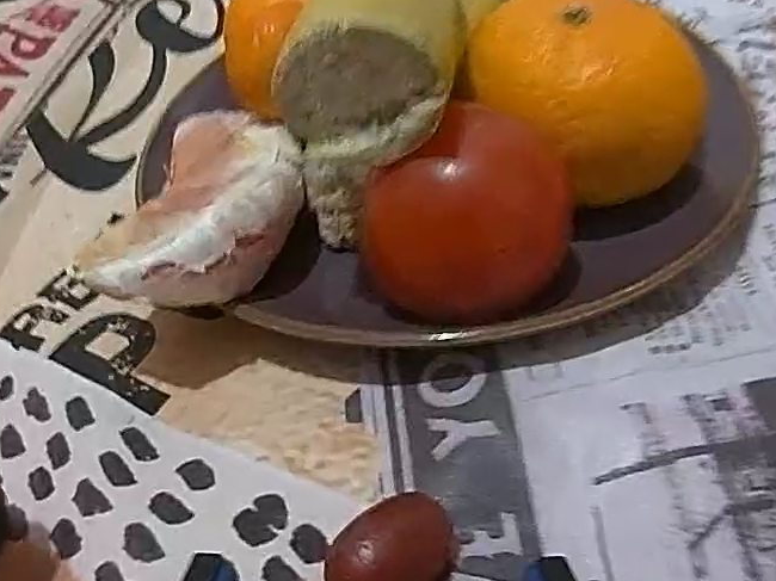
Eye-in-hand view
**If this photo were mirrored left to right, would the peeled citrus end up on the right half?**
yes

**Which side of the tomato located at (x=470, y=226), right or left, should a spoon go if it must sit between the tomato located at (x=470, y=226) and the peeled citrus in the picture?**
left

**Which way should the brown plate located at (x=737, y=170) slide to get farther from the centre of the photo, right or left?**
right

